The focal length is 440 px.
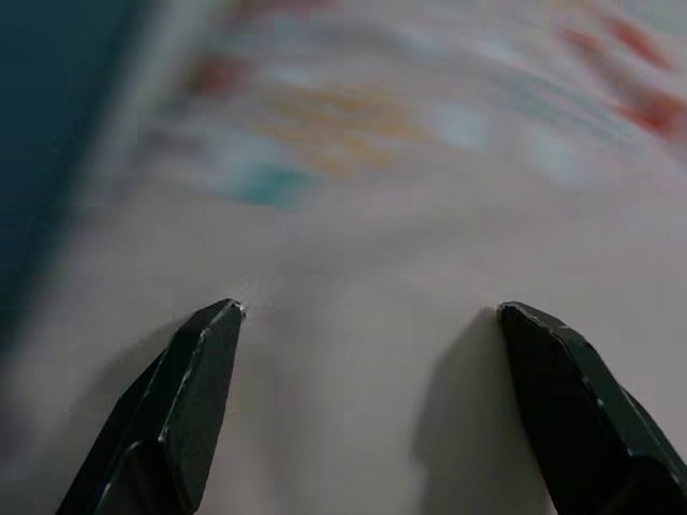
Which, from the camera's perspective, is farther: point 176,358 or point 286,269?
point 286,269

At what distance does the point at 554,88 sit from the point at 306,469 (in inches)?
6.85

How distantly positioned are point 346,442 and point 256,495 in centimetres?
2.2

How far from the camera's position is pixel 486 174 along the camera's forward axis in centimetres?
14.1

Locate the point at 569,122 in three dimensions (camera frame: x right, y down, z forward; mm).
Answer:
(86, -52, 169)

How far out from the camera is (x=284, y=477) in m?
0.089

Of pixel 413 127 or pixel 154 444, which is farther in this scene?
pixel 413 127

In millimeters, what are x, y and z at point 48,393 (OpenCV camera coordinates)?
(-66, 30, 97)

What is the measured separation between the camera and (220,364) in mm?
90

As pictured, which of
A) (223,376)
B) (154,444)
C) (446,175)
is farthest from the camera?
(446,175)

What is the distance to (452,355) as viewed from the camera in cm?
10.5

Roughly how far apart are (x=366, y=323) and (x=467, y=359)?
0.087 ft

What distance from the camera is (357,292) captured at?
117 millimetres

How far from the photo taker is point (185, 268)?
4.56 inches

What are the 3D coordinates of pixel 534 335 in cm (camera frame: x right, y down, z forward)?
(4.0, 1.7, 9.3)

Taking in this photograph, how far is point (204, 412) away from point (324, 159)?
8.4cm

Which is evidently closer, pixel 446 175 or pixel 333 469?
pixel 333 469

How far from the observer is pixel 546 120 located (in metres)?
0.166

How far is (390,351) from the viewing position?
10.5cm

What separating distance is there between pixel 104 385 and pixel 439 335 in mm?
77

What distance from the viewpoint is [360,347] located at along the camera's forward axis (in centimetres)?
10.9

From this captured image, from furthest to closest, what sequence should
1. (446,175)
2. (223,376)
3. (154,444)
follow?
(446,175), (223,376), (154,444)

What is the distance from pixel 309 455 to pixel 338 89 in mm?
121
